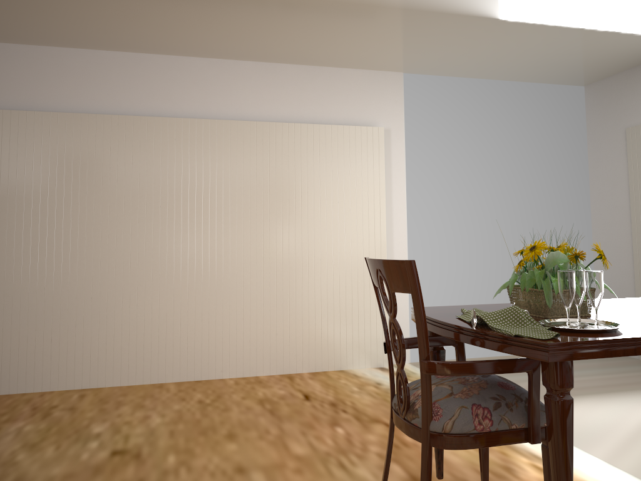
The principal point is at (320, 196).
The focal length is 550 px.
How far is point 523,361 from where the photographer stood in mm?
1397

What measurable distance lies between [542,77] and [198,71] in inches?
119

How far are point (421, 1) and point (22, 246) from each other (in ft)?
10.2

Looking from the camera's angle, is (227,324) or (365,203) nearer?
(227,324)

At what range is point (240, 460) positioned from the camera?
8.38ft

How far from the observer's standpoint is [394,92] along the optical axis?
4732 mm

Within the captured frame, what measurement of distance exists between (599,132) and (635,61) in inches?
29.3

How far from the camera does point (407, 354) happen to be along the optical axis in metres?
4.56

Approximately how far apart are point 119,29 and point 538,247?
3.18 metres

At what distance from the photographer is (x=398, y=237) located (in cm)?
463

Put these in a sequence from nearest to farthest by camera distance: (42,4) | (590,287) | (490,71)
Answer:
(590,287), (42,4), (490,71)

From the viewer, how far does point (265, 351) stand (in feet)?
13.8

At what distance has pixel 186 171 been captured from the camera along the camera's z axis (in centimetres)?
416

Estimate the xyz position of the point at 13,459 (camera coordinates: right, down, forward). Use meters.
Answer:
(-1.44, 1.23, 2.59)

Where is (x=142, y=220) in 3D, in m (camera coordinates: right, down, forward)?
(-1.30, 0.18, 4.05)

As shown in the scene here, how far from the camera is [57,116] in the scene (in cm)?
397

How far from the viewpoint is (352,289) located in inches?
174

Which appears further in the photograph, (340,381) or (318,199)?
(318,199)

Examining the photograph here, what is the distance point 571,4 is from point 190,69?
2.72m

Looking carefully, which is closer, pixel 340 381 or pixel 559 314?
pixel 559 314

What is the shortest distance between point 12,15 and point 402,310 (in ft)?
11.6

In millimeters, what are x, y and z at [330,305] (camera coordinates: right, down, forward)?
(81, 864, 4359)

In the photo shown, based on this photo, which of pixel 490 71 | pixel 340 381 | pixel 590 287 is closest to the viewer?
pixel 590 287
